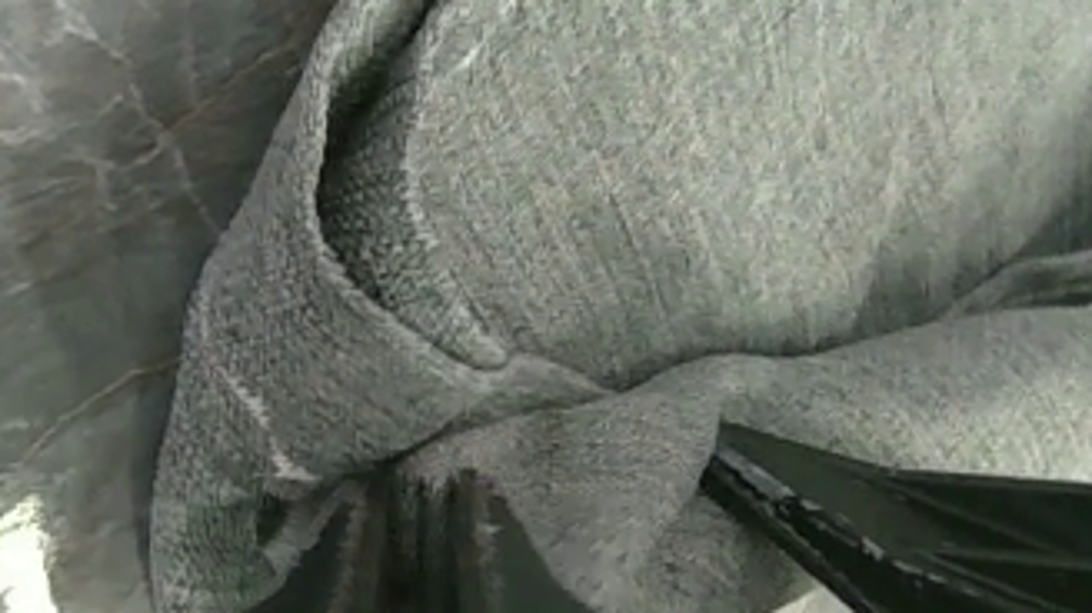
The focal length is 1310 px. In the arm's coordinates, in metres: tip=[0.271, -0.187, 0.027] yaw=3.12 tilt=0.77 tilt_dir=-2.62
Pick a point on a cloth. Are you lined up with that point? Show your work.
Cloth: pixel (774, 54)
Going straight down, the gripper lands at: (395, 487)
Gap right in the picture ≈ 0.082 m
Gap up in the picture ≈ 0.033 m
Picture right, in the arm's axes = (cos(yaw), sin(yaw)) = (cos(3.12), sin(3.12)) = (-1.000, 0.022)
Picture up, in the arm's axes = (-sin(yaw), cos(yaw)) = (-0.022, -1.000)
Move = gap right × picture right + gap up × picture up = 0.082 × (-1.000, 0.022) + 0.033 × (-0.022, -1.000) = (-0.083, -0.031) m
New position = tip + move = (0.271, -0.187) + (-0.083, -0.031) = (0.188, -0.218) m
Length of the move = √((-0.083)² + (-0.031)²) = 0.089 m
Lined up (within 0.02 m)? 0.089 ≥ 0.02, so no
